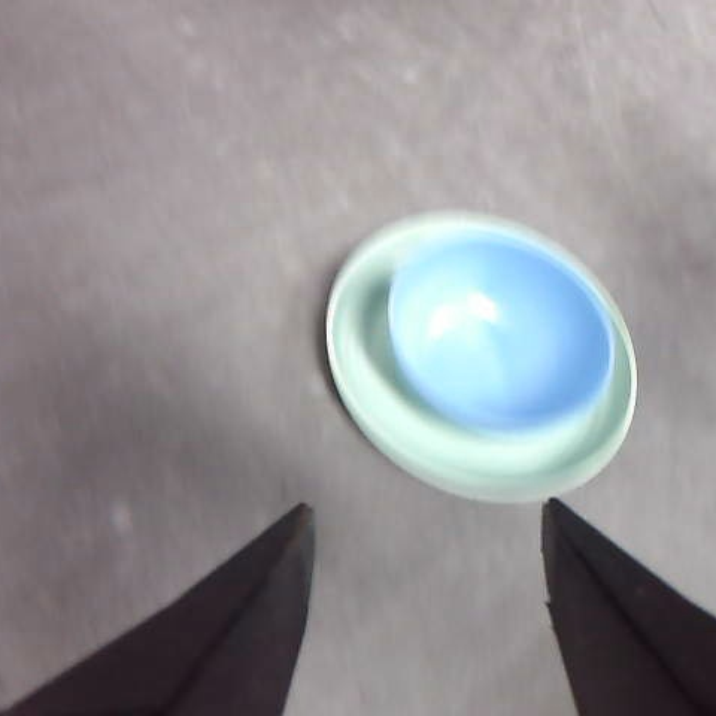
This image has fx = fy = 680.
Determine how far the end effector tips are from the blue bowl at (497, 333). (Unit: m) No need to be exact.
I estimate 0.33 m.
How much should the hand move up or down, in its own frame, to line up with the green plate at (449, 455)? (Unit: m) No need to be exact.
You'd move 0.12 m down.
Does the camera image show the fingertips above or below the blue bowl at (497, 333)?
The fingertips appear below the blue bowl at (497, 333) in the camera image.
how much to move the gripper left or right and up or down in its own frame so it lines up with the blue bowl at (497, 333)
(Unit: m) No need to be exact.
Shift 0.04 m right and 0.07 m down.
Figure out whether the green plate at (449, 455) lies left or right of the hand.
I'm going with right.
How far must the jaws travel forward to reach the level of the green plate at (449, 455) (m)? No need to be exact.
Close to 0.25 m.
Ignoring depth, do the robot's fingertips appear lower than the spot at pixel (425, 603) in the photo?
No.
